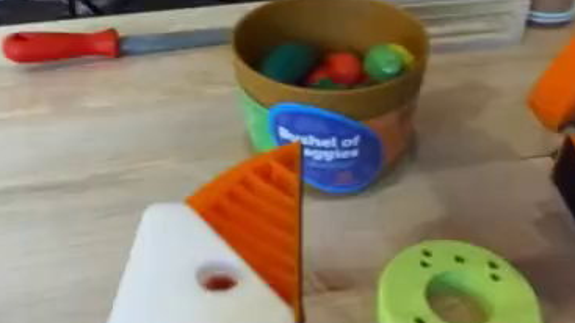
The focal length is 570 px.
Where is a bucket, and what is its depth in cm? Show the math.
Location: (332, 146)
Edges: (240, 93), (417, 93)
Apparent size = 417 − 240 = 177 px
Actual size ≈ 11.6 cm
Depth = focal length × actual size ÷ apparent size = 570 × 11.6 ÷ 177 = 37.4 cm
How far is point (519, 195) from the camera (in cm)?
40.8
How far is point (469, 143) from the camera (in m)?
0.455
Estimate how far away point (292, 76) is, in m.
0.413
